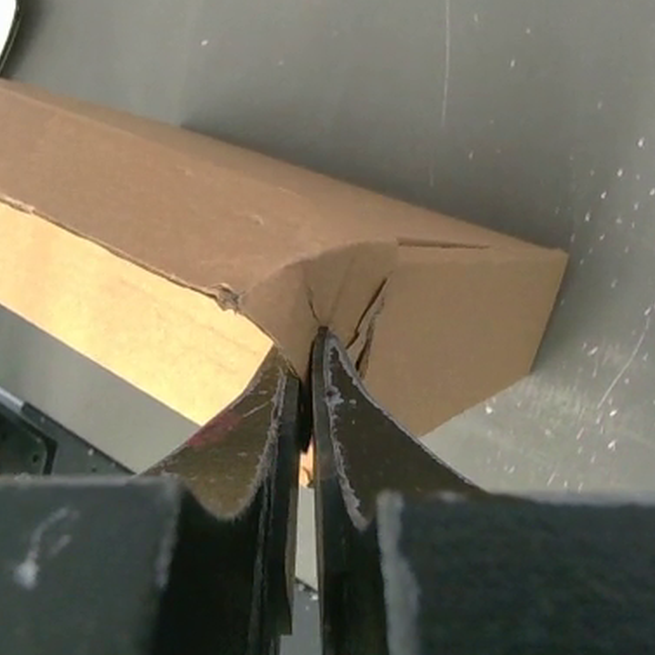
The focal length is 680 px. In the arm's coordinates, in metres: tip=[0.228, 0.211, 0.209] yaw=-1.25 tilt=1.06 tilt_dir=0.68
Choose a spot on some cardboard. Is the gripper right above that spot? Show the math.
Cardboard: pixel (174, 251)
Going straight down, the gripper lands at: (450, 338)
Error right in the picture ≈ -0.015 m
Error up in the picture ≈ 0.020 m
Picture right, in the arm's axes = (cos(yaw), sin(yaw)) = (cos(-1.25), sin(-1.25)) = (0.315, -0.949)
Picture up, in the arm's axes = (-sin(yaw), cos(yaw)) = (0.949, 0.315)
Move = error right · picture right + error up · picture up = -0.015 · (0.315, -0.949) + 0.020 · (0.949, 0.315) = (0.014, 0.021) m
Goal = tip + move = (0.228, 0.211) + (0.014, 0.021) = (0.242, 0.232) m
Distance to move = √(0.014² + 0.021²) = 0.025 m
Lined up (within 0.02 m)? 0.025 ≥ 0.02, so no
